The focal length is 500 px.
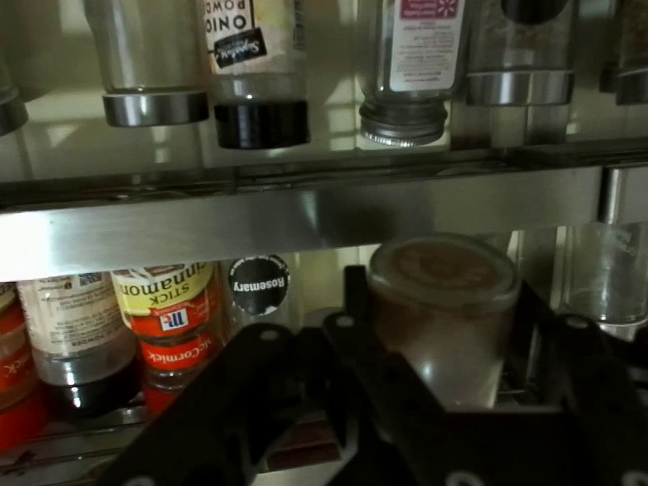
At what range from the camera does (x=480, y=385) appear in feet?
0.484

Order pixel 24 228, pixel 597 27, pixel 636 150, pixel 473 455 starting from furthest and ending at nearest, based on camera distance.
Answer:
pixel 636 150 > pixel 597 27 > pixel 24 228 > pixel 473 455

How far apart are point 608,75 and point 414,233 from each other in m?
0.153

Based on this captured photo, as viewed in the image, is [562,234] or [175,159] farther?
[562,234]

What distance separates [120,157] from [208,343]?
10.4 centimetres

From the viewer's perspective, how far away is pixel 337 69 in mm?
258

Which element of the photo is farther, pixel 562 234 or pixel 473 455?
pixel 562 234

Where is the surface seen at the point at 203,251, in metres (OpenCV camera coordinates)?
(-0.045, 0.003, 0.188)

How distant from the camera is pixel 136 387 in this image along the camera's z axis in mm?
254

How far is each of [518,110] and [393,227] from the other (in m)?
0.134

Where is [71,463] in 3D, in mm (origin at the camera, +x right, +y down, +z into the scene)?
(-123, 108, 246)

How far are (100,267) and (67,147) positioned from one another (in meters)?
0.097

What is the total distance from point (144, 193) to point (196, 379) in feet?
0.548

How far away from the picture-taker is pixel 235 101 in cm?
21.4

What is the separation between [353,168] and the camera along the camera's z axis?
0.891 feet

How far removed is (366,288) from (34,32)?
0.202m

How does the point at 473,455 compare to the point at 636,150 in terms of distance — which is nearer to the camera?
the point at 473,455

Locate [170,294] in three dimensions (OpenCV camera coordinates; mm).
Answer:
(-66, 22, 215)

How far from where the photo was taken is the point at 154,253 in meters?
0.185

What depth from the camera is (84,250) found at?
18.1 centimetres

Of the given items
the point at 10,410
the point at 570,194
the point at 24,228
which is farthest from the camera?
the point at 10,410

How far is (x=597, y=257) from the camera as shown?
25.2 cm

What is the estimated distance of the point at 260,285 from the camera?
9.04 inches
